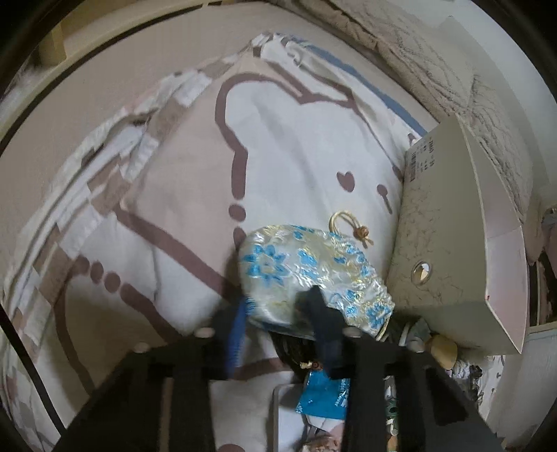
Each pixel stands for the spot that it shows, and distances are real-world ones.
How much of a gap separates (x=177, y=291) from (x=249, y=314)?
1.86 inches

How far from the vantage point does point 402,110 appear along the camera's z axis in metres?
0.314

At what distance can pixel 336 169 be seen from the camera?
0.207 meters

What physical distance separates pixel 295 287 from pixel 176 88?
193 millimetres

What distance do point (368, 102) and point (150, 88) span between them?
282 mm

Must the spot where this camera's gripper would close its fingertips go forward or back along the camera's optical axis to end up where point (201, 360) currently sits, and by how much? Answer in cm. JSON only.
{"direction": "back", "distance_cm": 6.9}

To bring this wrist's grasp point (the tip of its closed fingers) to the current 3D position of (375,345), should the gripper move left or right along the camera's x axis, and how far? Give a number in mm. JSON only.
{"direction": "right", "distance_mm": 38}

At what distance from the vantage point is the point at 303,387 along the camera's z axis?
13.7cm

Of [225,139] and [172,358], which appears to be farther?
[225,139]

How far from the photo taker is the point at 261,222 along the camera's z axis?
15.8 centimetres

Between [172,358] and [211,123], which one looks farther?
[211,123]

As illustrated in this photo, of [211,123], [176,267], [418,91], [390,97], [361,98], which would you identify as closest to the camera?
[176,267]

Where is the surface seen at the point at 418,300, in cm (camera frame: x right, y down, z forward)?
(11.8, 5.2, 14.4)

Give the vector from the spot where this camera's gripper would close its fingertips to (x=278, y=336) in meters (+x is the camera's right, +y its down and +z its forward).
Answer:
(0.002, 0.037, 0.013)

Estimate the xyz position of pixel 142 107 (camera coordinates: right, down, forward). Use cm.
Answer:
(-11.9, -11.7, 13.7)

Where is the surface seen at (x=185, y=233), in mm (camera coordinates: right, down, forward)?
(-59, -3, 129)

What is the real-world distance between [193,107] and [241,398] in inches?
8.93

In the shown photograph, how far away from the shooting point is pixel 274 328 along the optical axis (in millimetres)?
116

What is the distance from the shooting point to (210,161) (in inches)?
5.82

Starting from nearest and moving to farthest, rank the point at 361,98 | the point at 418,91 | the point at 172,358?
the point at 172,358, the point at 361,98, the point at 418,91

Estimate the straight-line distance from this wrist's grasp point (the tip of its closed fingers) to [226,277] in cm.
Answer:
3.4

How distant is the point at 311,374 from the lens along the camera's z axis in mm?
130

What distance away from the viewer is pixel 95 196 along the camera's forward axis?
10.9cm

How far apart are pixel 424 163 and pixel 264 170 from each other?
213 millimetres

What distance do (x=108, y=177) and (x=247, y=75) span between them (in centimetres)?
16.9

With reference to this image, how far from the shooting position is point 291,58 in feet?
0.719

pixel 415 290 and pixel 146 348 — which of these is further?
pixel 415 290
